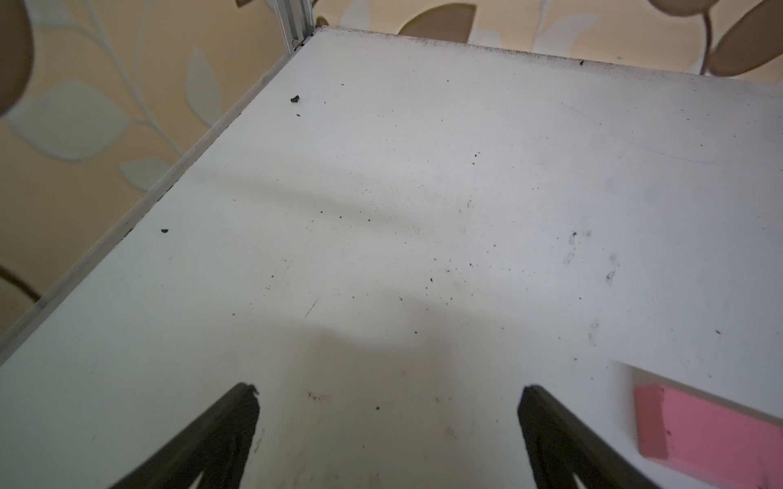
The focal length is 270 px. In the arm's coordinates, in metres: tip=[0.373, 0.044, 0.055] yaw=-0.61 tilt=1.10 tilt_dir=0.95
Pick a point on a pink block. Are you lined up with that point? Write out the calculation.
Pink block: pixel (711, 436)
Going straight down, the gripper lands at: (388, 413)
Offset right in the image ≈ 0.137 m
Offset up in the image ≈ -0.011 m
Image right, in the arm's axes = (cos(yaw), sin(yaw)) = (cos(-0.61), sin(-0.61)) = (0.820, -0.573)
Image up, in the arm's axes = (-sin(yaw), cos(yaw)) = (0.573, 0.820)
Move = offset right * image right + offset up * image up = 0.137 * (0.820, -0.573) + (-0.011) * (0.573, 0.820) = (0.106, -0.088) m
New position = tip + move = (0.373, 0.044) + (0.106, -0.088) = (0.479, -0.044) m
Distance to move = sqrt(0.106^2 + (-0.088)^2) = 0.138 m
Lined up (within 0.02 m)? 0.138 >= 0.02, so no
